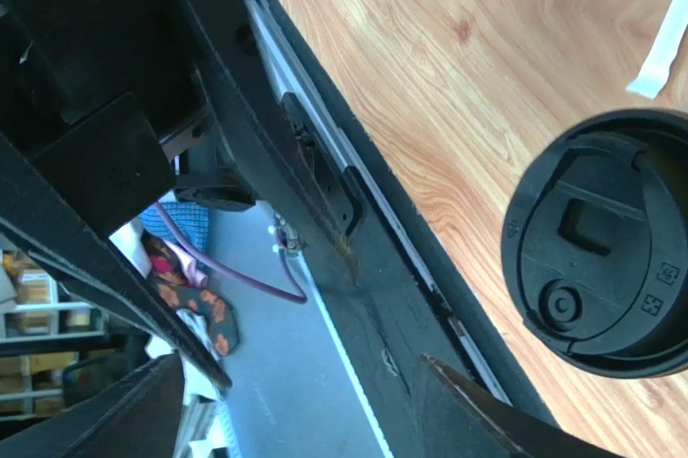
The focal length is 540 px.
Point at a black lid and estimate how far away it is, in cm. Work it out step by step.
Position in the image: (639, 221)
Edges: (639, 110), (639, 377)
Apparent size = 377 − 110 = 267 px
Actual size ≈ 8.4 cm
Distance = focal length × actual size / apparent size = 540 × 8.4 / 267 = 17.0 cm
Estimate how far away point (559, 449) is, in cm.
8.0
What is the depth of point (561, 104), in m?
0.303
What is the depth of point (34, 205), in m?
0.141
